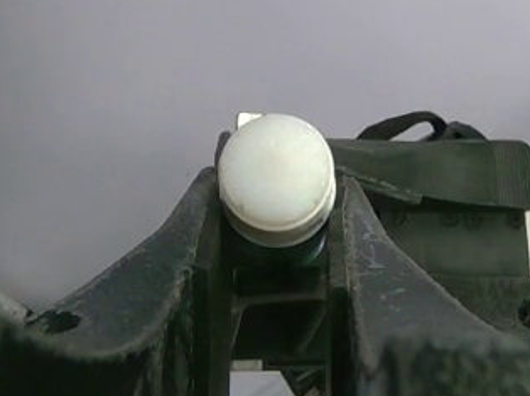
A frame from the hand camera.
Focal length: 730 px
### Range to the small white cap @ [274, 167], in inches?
roughly 4.3 inches

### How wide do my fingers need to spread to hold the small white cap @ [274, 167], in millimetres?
roughly 18 millimetres

